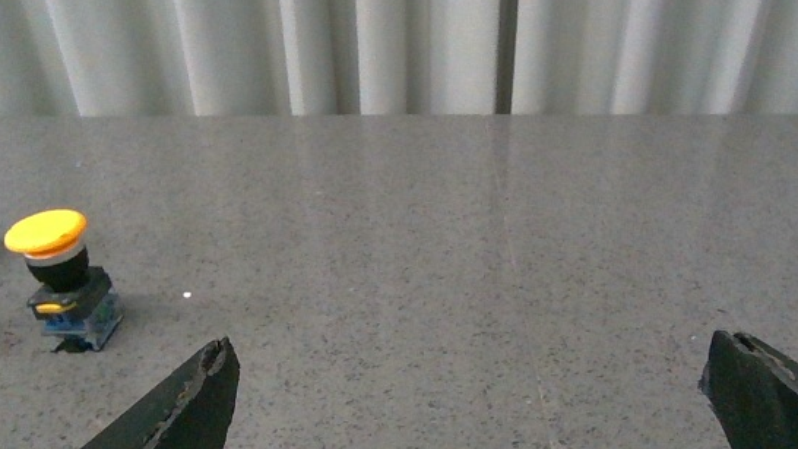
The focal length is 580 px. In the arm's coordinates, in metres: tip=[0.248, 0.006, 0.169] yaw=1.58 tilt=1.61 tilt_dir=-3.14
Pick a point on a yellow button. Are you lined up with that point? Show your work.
Yellow button: at (44, 234)
Going straight down, the gripper lands: below the image
Offset right in the image ~ -0.203 m
Offset up in the image ~ 0.191 m
Image right, in the arm's axes = (cos(yaw), sin(yaw)) = (cos(1.58), sin(1.58)) = (-0.009, 1.000)
Image up, in the arm's axes = (-sin(yaw), cos(yaw)) = (-1.000, -0.009)
Move = offset right * image right + offset up * image up = -0.203 * (-0.009, 1.000) + 0.191 * (-1.000, -0.009) = (-0.189, -0.205) m
Goal = tip + move = (0.248, 0.006) + (-0.189, -0.205) = (0.059, -0.199) m
Length of the move = sqrt((-0.189)**2 + (-0.205)**2) = 0.279 m
Lined up (within 0.02 m)? 0.279 >= 0.02, so no
